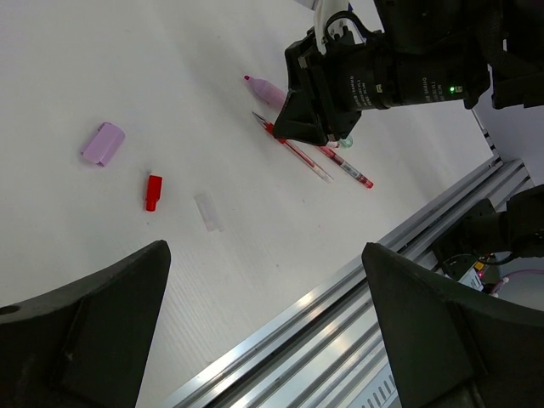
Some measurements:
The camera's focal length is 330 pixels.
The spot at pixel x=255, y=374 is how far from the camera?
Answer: The spot at pixel x=255, y=374 appears at a camera distance of 33.9cm.
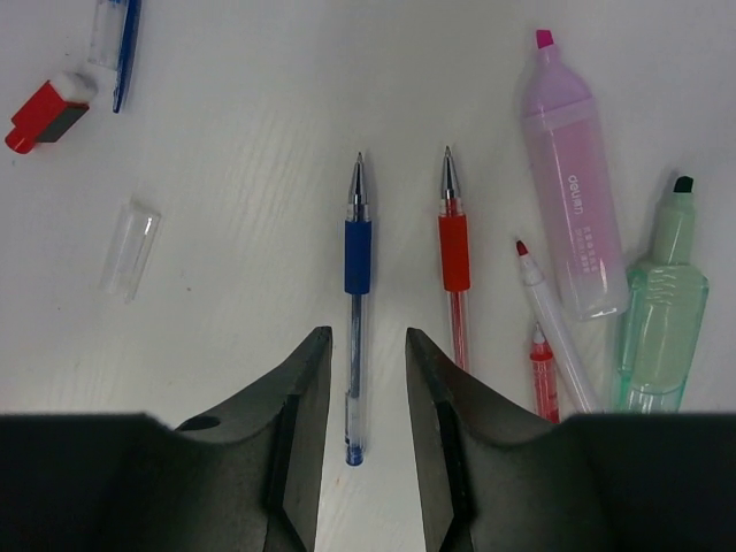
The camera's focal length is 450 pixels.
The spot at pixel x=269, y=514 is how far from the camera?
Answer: The spot at pixel x=269, y=514 appears at a camera distance of 6.5cm.
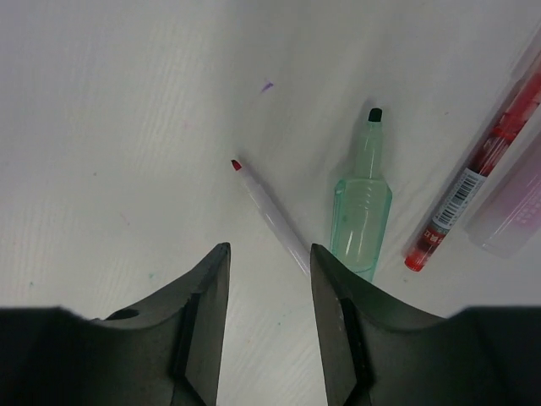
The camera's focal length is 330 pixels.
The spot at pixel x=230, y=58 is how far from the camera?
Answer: The spot at pixel x=230, y=58 appears at a camera distance of 14.6cm.
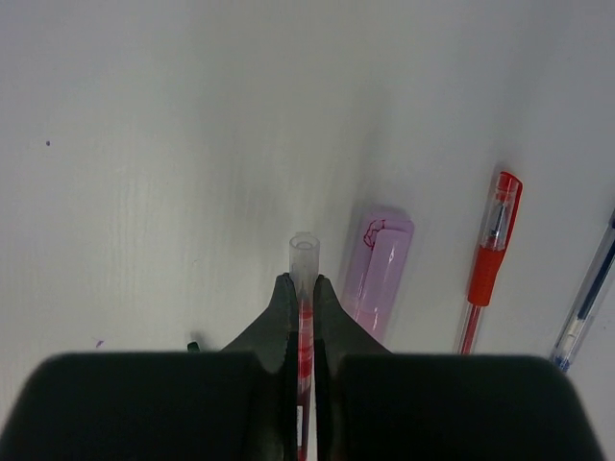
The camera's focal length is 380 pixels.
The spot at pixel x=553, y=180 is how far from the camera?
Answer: The spot at pixel x=553, y=180 appears at a camera distance of 17.2cm.
